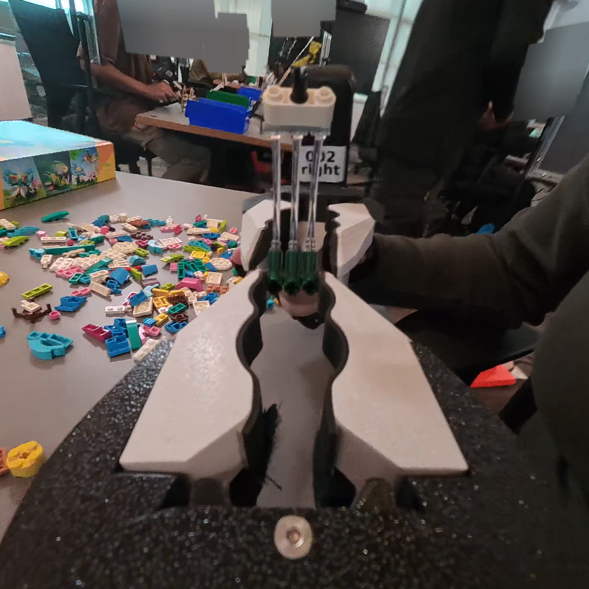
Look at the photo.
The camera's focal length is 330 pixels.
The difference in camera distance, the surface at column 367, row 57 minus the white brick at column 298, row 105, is 197.6 inches.
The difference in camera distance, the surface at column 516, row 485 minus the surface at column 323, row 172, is -8.7 inches.
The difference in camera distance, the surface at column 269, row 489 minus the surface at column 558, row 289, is -5.0 inches.
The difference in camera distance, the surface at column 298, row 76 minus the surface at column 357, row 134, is -168.9 inches.
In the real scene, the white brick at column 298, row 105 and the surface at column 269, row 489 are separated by 7.9 inches, point to point.
